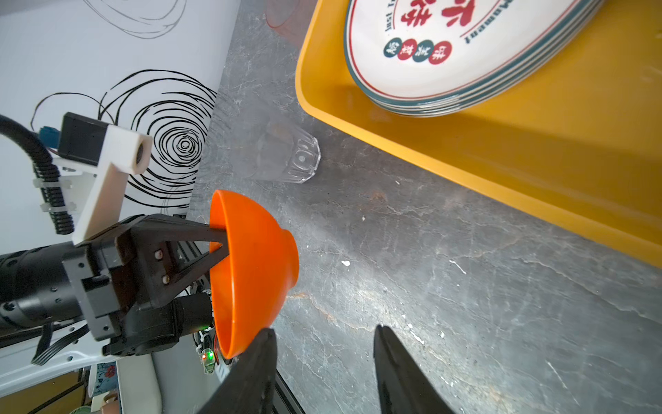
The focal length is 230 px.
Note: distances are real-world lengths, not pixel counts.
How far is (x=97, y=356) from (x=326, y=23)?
481mm

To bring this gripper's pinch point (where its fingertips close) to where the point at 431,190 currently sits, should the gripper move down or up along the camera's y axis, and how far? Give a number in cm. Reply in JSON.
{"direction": "up", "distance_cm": 6.3}

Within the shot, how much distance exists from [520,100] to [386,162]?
4.56 inches

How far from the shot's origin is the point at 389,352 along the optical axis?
76 millimetres

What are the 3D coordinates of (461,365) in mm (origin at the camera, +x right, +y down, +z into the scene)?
(116, 125, 193)

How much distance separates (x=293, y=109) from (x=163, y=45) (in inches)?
14.70

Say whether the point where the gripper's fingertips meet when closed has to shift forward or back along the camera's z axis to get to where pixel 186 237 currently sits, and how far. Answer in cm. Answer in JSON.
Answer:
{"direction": "forward", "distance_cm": 10.3}

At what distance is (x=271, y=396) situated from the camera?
86 millimetres

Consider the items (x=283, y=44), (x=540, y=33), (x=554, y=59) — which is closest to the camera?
(x=540, y=33)

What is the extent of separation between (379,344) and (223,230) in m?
0.174

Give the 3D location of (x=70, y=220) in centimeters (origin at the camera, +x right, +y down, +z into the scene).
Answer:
(-19.8, 1.1, 18.1)

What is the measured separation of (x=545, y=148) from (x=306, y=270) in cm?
26.5

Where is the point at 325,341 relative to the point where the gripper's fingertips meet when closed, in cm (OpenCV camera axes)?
(0.4, 10.5, 18.9)

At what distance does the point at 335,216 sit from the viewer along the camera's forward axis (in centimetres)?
29.1

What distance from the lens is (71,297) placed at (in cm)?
16.9

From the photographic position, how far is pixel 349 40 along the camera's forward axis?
0.244 metres

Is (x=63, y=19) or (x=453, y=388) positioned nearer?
(x=453, y=388)

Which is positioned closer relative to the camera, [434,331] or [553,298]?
[553,298]

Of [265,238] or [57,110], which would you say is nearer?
[265,238]

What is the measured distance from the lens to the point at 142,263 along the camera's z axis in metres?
0.183

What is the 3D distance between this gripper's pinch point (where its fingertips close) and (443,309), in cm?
15.9

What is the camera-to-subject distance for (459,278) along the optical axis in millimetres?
199

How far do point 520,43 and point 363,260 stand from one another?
0.683ft

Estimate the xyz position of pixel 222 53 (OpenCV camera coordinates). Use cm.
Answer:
(-24.9, -35.3, 57.4)

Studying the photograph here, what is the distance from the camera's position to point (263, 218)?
0.169 meters

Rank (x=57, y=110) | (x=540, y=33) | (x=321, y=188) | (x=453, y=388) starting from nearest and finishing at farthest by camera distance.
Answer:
1. (x=540, y=33)
2. (x=453, y=388)
3. (x=321, y=188)
4. (x=57, y=110)

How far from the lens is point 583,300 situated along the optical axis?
0.153 metres
